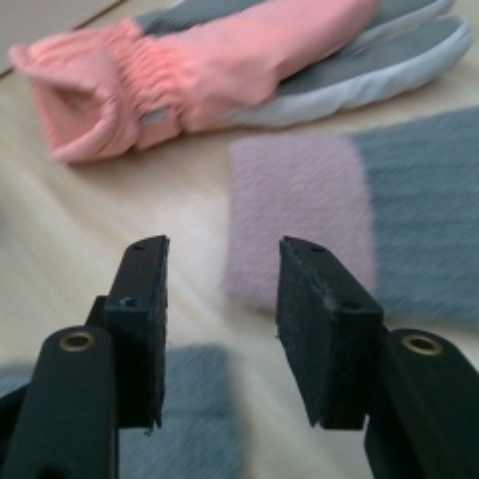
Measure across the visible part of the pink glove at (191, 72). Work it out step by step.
True size: about 15.6 cm
Endpoints: (38, 106), (353, 37)
Size in the image = sqrt((353 - 38)^2 + (106 - 37)^2) = 322 px
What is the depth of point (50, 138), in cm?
22.5
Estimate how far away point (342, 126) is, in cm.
20.9
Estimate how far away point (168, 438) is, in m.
0.141
